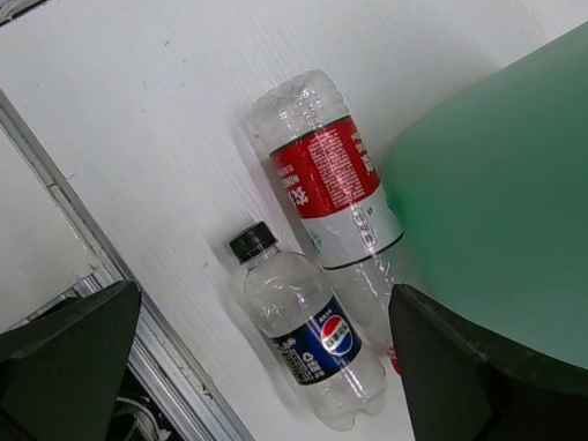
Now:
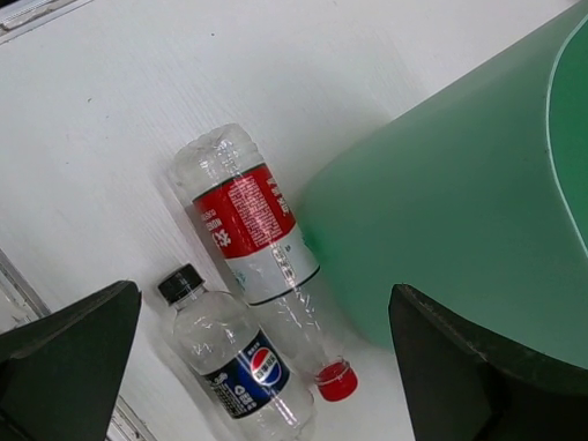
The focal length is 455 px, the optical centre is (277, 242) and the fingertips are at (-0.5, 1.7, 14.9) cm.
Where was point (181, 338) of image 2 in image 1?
[251, 298]
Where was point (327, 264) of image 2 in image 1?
[411, 231]
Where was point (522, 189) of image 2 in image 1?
out of view
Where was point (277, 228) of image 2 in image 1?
[360, 188]
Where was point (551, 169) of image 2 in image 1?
out of view
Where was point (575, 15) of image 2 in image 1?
out of view
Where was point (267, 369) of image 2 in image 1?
[338, 337]
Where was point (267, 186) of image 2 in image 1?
[351, 141]
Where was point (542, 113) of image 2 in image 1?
out of view
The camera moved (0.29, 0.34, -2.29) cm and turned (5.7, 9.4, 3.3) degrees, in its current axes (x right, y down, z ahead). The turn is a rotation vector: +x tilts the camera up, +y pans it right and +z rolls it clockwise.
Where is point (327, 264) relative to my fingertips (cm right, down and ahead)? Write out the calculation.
In image 1: (411, 231)
Lens distortion: small
Without the rotation = (411, 231) rotated by (-5.7, -9.4, -3.3) degrees = (334, 271)
Disparity in x = 334 - 327 = 7 px, too small to triangulate
Depth by eye ~ 35.1 cm
Right of the camera = (x - centre x) * depth / focal length = (327 - 277) * 35.1 / 455 = 3.9 cm
Down from the camera = (y - centre y) * depth / focal length = (264 - 242) * 35.1 / 455 = 1.7 cm
Offset = (right, down, depth) - fingertips = (3.9, 1.7, 35.1) - (-0.5, 1.7, 14.9) = (4.4, 0.0, 20.2) cm
Between the fingers? no
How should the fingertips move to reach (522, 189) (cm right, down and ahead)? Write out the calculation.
In image 1: out of view, so can't triangulate
Depth by eye ~ 16.0 cm
Right of the camera = (x - centre x) * depth / focal length = (522 - 277) * 16.0 / 455 = 8.6 cm
Down from the camera = (y - centre y) * depth / focal length = (189 - 242) * 16.0 / 455 = -1.9 cm
Offset = (right, down, depth) - fingertips = (8.6, -1.9, 16.0) - (-0.5, 1.7, 14.9) = (9.1, -3.6, 1.1) cm
Between the fingers? no
